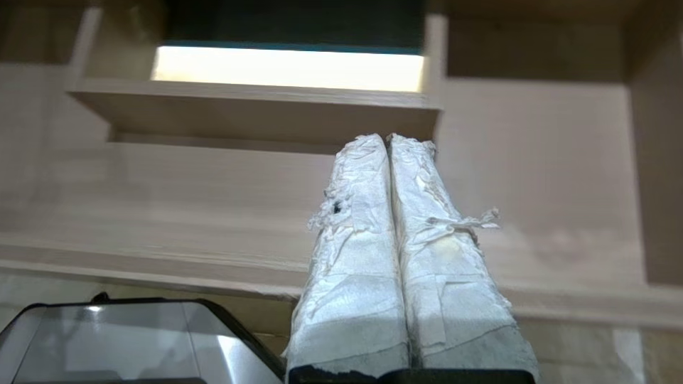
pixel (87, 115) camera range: 63.9 cm.
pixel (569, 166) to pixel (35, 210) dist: 69.1 cm.
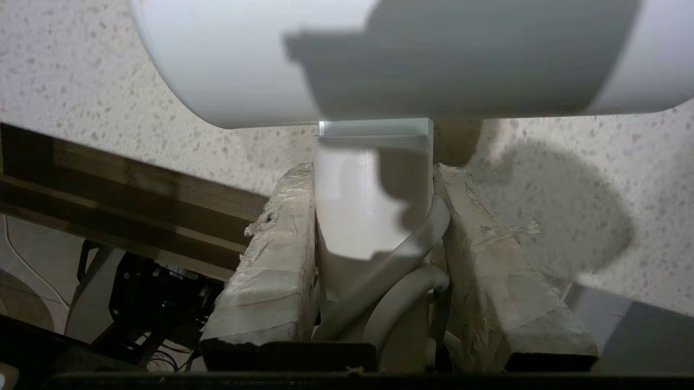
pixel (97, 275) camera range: 103.1 cm.
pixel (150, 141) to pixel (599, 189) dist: 28.2 cm.
